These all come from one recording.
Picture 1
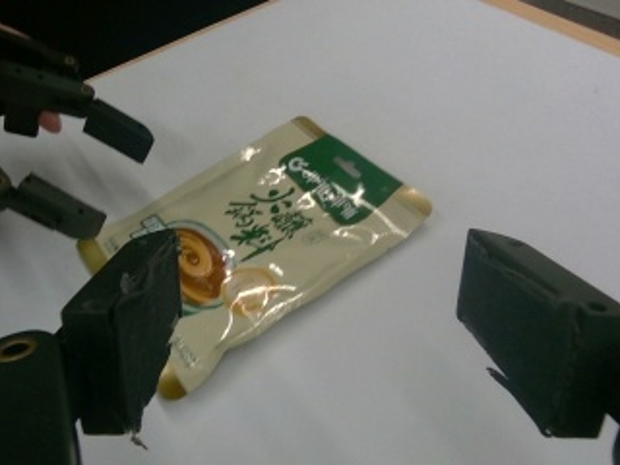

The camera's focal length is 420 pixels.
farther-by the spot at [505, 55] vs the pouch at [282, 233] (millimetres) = 117
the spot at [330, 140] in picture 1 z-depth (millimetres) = 300
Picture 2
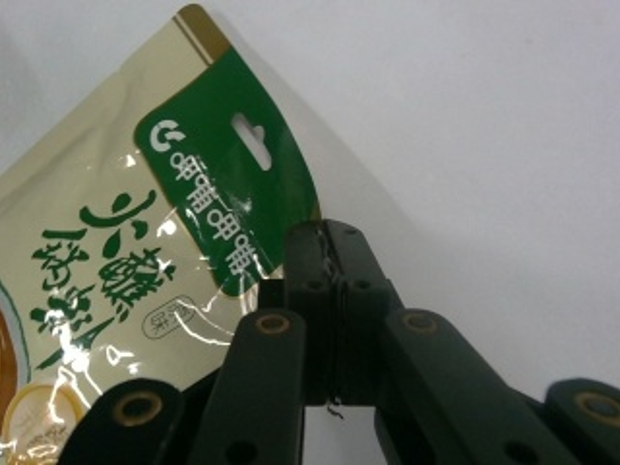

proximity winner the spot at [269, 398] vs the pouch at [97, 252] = spot at [269, 398]
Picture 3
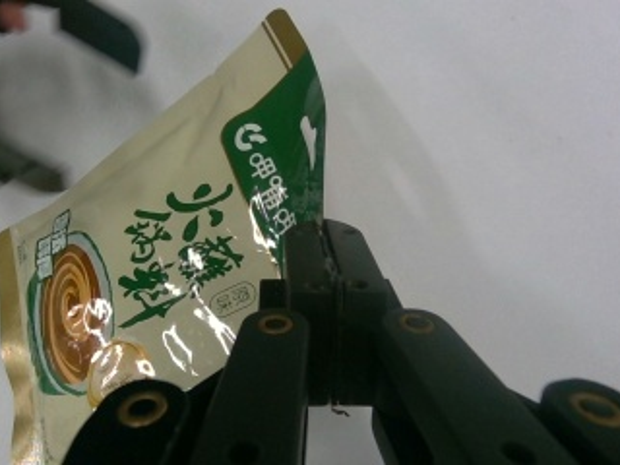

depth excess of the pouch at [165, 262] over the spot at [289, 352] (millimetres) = 100
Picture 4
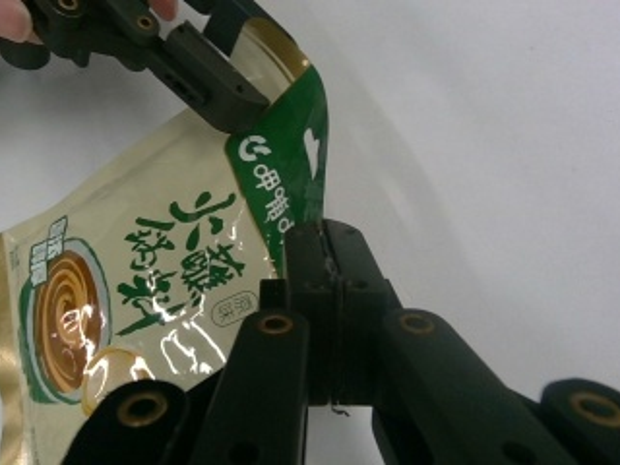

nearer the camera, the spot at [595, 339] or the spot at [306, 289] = spot at [306, 289]
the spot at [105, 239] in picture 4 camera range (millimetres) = 171
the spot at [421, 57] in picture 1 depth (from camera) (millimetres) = 369
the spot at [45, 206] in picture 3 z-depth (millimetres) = 204
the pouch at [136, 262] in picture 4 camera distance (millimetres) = 164
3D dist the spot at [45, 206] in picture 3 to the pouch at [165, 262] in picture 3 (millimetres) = 90
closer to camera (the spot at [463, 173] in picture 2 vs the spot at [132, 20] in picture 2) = spot at [463, 173] in picture 2
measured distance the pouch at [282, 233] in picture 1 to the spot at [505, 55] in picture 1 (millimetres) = 265
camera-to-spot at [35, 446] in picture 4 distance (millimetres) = 150
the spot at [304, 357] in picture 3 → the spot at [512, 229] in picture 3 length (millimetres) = 131
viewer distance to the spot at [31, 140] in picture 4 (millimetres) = 216
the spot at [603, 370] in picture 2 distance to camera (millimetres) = 105
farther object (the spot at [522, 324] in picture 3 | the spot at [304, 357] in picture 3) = spot at [522, 324] in picture 3
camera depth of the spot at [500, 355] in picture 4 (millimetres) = 154
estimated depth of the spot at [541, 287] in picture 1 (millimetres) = 75
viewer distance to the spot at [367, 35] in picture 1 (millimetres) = 389
